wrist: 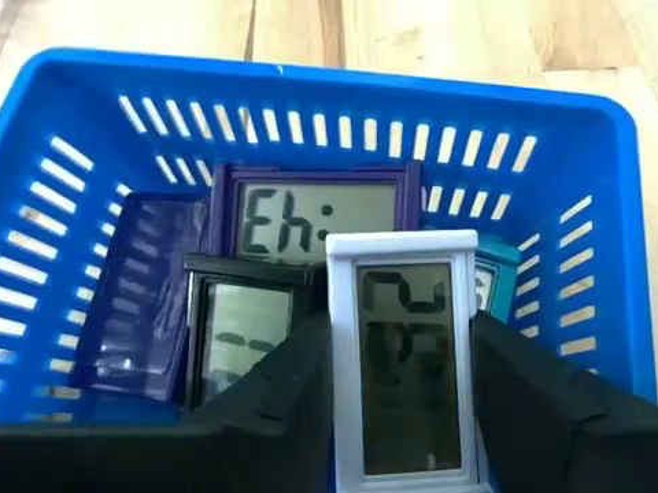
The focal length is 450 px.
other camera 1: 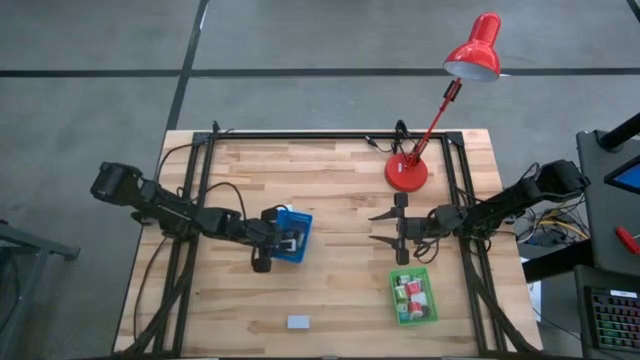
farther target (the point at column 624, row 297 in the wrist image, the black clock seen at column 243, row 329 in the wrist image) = The black clock seen at column 243, row 329 in the wrist image.
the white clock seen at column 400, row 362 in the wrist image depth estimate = 10 centimetres.
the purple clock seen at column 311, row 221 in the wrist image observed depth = 11 centimetres.
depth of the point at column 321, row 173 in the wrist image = 11 centimetres.
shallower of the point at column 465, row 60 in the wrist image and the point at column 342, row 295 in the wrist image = The point at column 342, row 295 in the wrist image.
